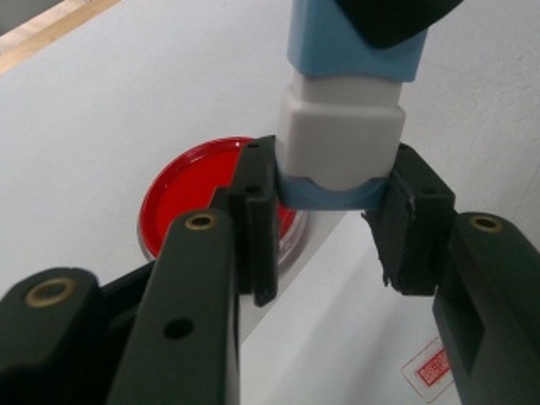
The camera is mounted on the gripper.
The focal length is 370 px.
> Given point x=372, y=122 and the small red-printed label at x=431, y=370, return the one farther from the camera.
the small red-printed label at x=431, y=370
> what depth is point x=390, y=210 at
88 millimetres
> am i right that point x=272, y=183 is further from camera than point x=432, y=380
Write 1 for yes and 0 for no.
0
> How far off is point x=41, y=56 from whoever took this picture?
327 millimetres
> At what distance from the camera does point x=410, y=215 appear?
77 millimetres
> At what distance from the camera does point x=512, y=113 appear?
177 millimetres
> How long would a straight line from the small red-printed label at x=431, y=370 to point x=272, y=183 be?
88 millimetres
